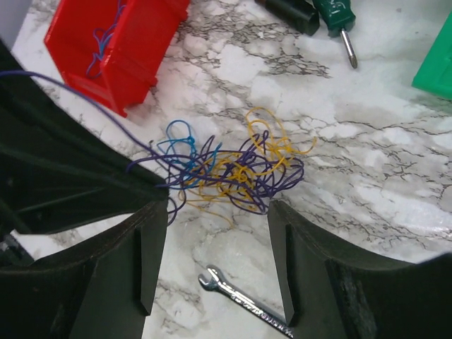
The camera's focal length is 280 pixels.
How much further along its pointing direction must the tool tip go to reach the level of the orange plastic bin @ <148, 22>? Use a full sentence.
Projected onto the approach axis, the distance from the fingertips to the orange plastic bin @ <148, 22> comes to 24.1cm.

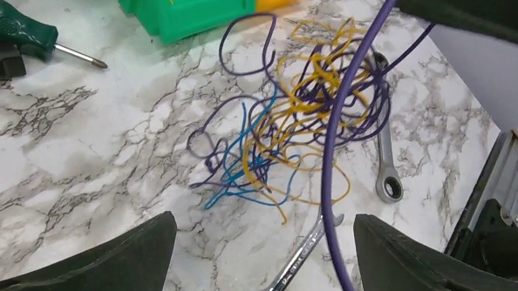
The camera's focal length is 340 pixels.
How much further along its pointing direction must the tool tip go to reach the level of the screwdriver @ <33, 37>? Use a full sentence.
Projected onto the approach axis, the distance from the fingertips to the screwdriver @ <33, 37> comes to 16.2cm.

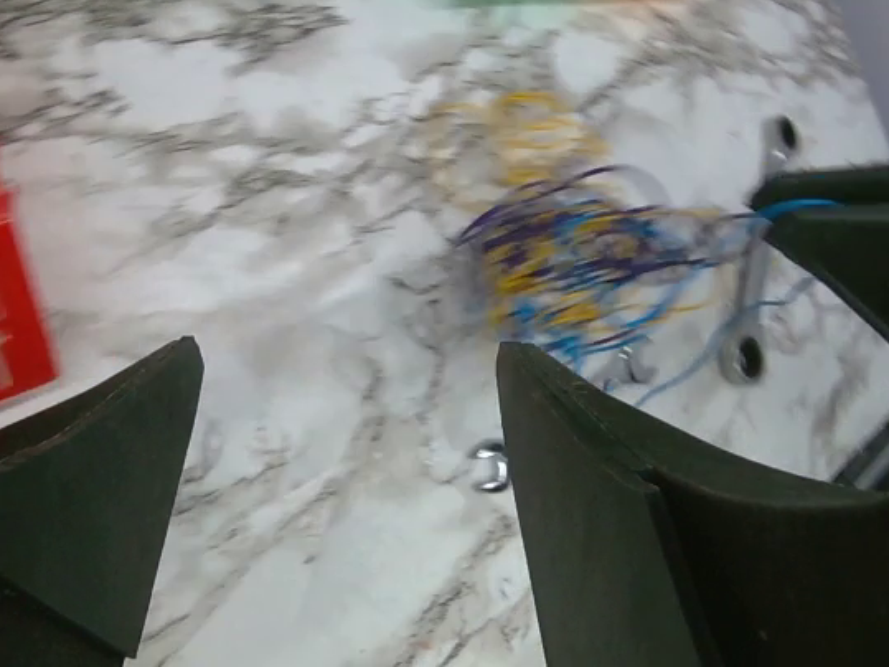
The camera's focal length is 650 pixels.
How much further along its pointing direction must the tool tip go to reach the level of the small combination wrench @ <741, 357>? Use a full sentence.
Projected onto the approach axis, the distance from the fingertips to the small combination wrench @ <741, 357> comes to 15.4cm.

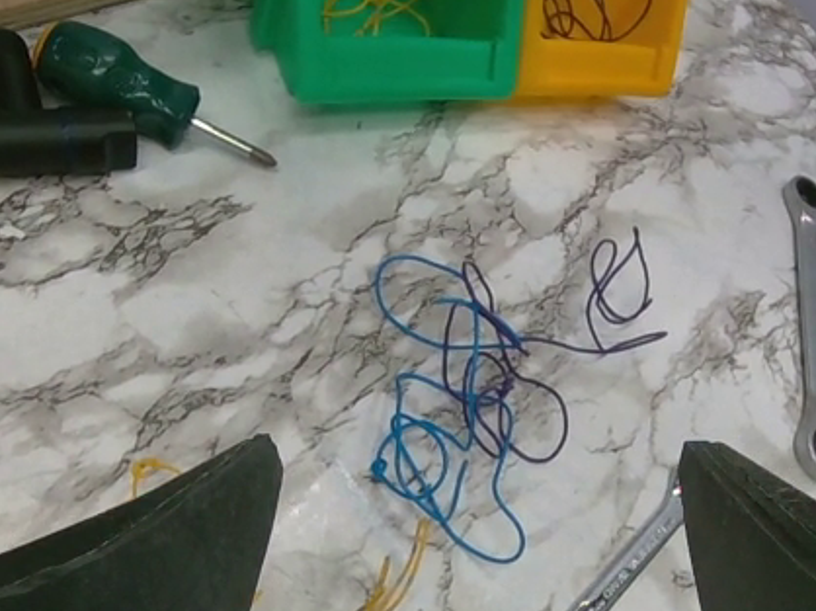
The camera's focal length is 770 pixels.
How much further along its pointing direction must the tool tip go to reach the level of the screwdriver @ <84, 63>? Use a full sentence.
Projected onto the approach axis, the distance from the fingertips to the screwdriver @ <84, 63> comes to 20.1cm.

